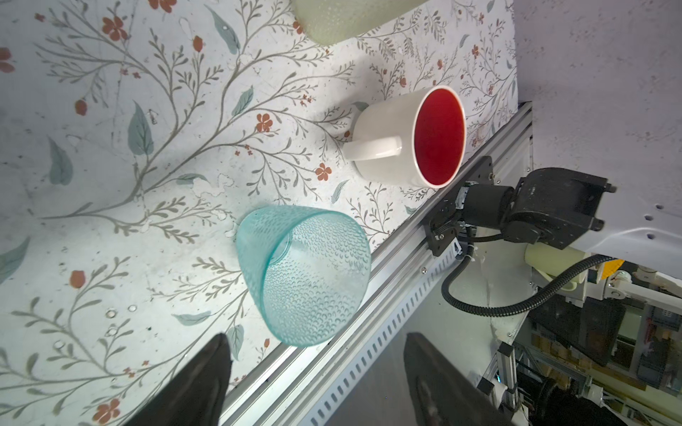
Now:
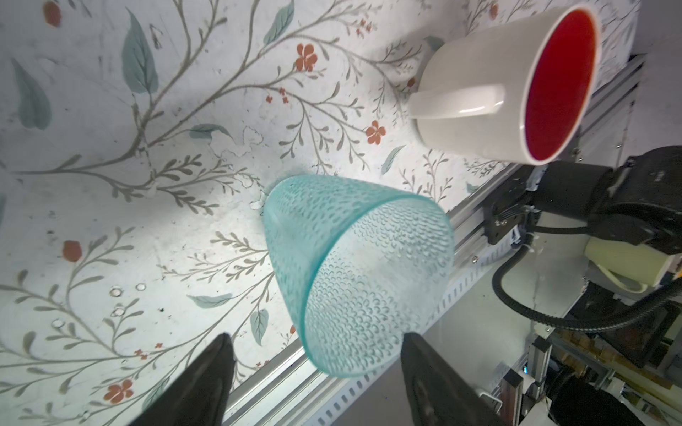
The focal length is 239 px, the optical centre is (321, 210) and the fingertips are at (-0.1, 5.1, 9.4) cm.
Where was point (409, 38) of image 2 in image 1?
[341, 104]
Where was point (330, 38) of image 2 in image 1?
[281, 108]
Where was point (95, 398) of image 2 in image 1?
[85, 419]
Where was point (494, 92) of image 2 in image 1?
[395, 141]
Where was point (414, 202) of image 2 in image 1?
[336, 216]
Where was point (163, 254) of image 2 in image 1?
[152, 278]
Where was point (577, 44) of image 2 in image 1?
[446, 108]
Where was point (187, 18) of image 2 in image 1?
[176, 103]
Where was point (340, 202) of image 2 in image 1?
[285, 219]
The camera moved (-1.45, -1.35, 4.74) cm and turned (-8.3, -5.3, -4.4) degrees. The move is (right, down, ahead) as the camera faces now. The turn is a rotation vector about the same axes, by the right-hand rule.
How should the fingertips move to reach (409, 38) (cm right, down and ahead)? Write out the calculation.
Match in image 1: (341, 104)
Lens distortion: small
Without the rotation = (341, 104) rotated by (8.3, 5.3, 4.4) degrees = (376, 60)
Disparity in x = 376 - 409 = -33 px
Pixels from centre = 376 - 321 = 55 px
Depth = (focal length * move right - pixels from centre * move ahead) / disparity = (239 * (-1.45) - 55 * 4.74) / (-33) = (-346.55 - 260.7) / (-33) = -607.25 / (-33) = 18.4 cm
Right of the camera ≈ 6.8 cm
Down from the camera ≈ -12.5 cm
From the fingertips = (right, down, depth) - fingertips = (6.8, -12.5, 18.4) - (-0.1, 5.1, 9.4) = (6.9, -17.6, 9.0) cm
Between the fingers? no
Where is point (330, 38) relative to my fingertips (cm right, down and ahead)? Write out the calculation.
Match in image 1: (281, 108)
Lens distortion: small
Without the rotation = (281, 108) rotated by (8.3, 5.3, 4.4) degrees = (311, 63)
Disparity in y = 63 - 38 = 25 px
Pixels from centre = 63 - 210 = -147 px
Depth = (focal length * move down - pixels from centre * move ahead) / disparity = (239 * (-1.35) - (-147) * 4.74) / 25 = (-322.65 - (-696.78)) / 25 = 374.13 / 25 = 15.0 cm
Right of the camera ≈ 0.6 cm
Down from the camera ≈ -10.2 cm
From the fingertips = (right, down, depth) - fingertips = (0.6, -10.2, 15.0) - (-0.1, 5.1, 9.4) = (0.7, -15.3, 5.6) cm
Between the fingers? no
